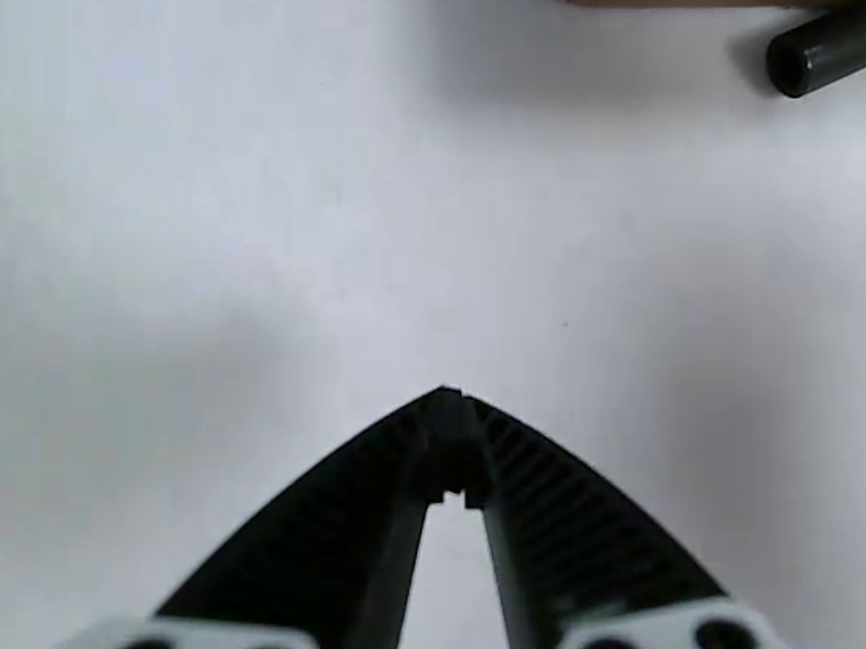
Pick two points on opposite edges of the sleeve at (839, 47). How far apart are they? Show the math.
Actual size ≈ 1.8 cm
Edges: (824, 12), (852, 74)
Size in pixels = √((852 − 824)² + (74 − 12)²) = 68 px
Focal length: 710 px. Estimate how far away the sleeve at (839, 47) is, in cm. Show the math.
Depth = focal length × actual size ÷ size in pixels = 710 × 1.8 ÷ 68 = 18.8 cm
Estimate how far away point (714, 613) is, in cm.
7.9
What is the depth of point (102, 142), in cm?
18.8
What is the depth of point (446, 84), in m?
0.197
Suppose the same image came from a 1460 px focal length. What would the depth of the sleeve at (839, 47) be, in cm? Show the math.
Depth = focal length × actual size ÷ size in pixels = 1460 × 1.8 ÷ 68 = 38.6 cm
